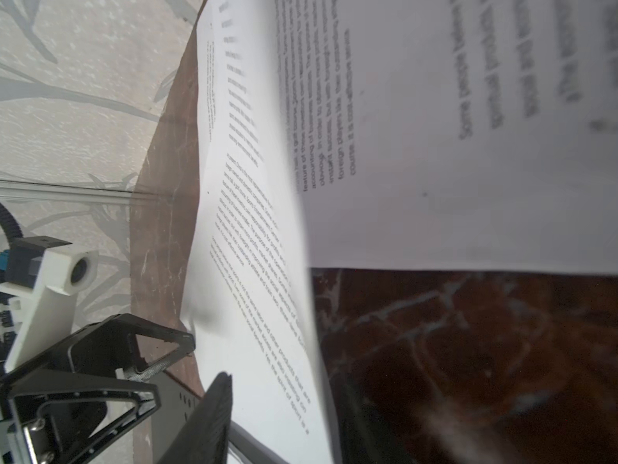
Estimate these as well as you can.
Query: Looking at this photo, is point (566, 448) farther from the camera than point (351, 281)? Yes or no?
Result: no
Query: Judging by depth only, is point (396, 443) nearer to the viewer than point (107, 428)? Yes or no?
Result: yes
Query: farther from camera: point (195, 414) than point (41, 441)? Yes or no?
Result: no
Query: How far away does point (7, 28) sit from the point where this was shot, in mm? Tell me briefly.
Result: The distance between the lens and point (7, 28) is 253mm.
Query: Find the distance between point (396, 443) and point (351, 281). Report lengths in mm. Tell me briefly.
Result: The segment joining point (396, 443) and point (351, 281) has a length of 48mm.
